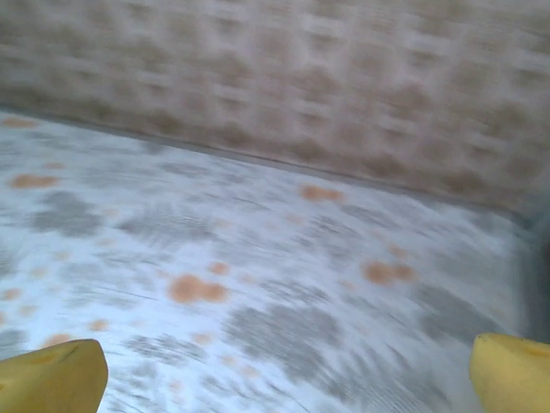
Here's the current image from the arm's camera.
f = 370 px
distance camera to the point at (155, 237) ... 57.7 centimetres
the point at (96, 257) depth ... 55.1 centimetres
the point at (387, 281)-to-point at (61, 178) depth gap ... 10.8 centimetres
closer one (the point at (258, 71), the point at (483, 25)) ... the point at (483, 25)
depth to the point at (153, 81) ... 65.4 centimetres
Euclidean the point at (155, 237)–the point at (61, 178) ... 22.3 centimetres
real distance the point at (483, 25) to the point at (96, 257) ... 61.6 centimetres
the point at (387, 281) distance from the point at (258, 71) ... 38.1 centimetres
